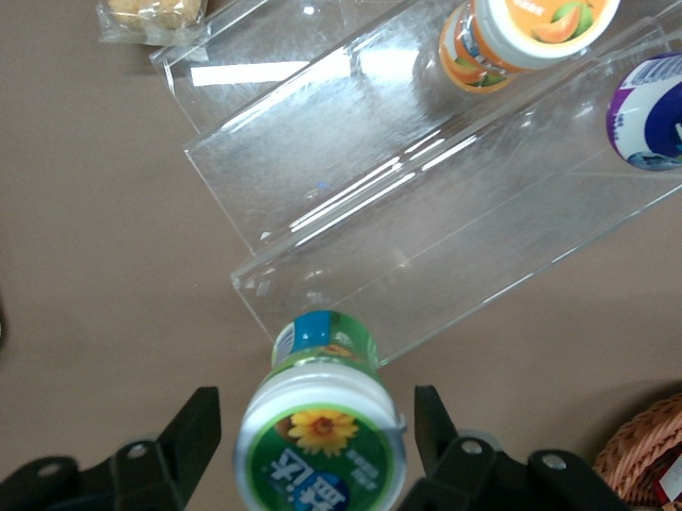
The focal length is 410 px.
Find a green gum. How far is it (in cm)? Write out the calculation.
Location: (320, 447)
Edge pixels: (245, 410), (395, 410)
Size in the image = 395 − 245 = 150 px
Actual size ≈ 4.6 cm
Depth = focal length × actual size / size in the image = 410 × 4.6 / 150 = 12.6 cm
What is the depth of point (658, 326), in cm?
36.6
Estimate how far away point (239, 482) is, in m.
0.125
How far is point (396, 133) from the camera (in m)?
0.332
